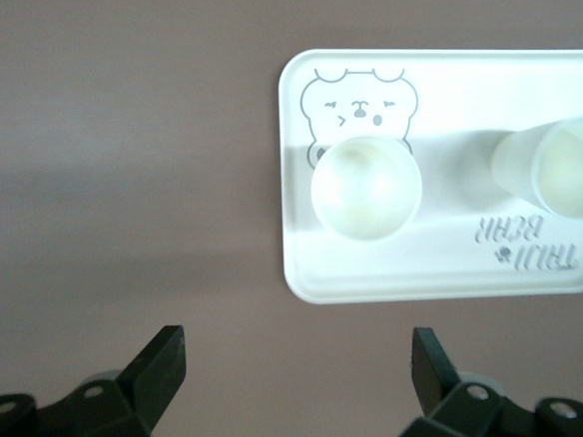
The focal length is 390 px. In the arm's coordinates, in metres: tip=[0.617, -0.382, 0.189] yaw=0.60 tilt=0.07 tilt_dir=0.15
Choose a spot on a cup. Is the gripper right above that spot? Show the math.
Cup: at (571, 167)
Where the gripper would land: (298, 246)
Gap right in the picture ≈ 0.226 m
Gap up in the picture ≈ 0.067 m
Picture right, in the arm's axes = (cos(yaw), sin(yaw)) = (cos(0.60), sin(0.60)) = (0.825, 0.565)
Picture up, in the arm's axes = (-sin(yaw), cos(yaw)) = (-0.565, 0.825)
Move = gap right * picture right + gap up * picture up = 0.226 * (0.825, 0.565) + 0.067 * (-0.565, 0.825) = (0.149, 0.183) m
Goal = tip + move = (0.617, -0.382) + (0.149, 0.183) = (0.766, -0.199) m
Distance to move = sqrt(0.149^2 + 0.183^2) = 0.236 m
Lined up (within 0.02 m)? 0.236 >= 0.02, so no
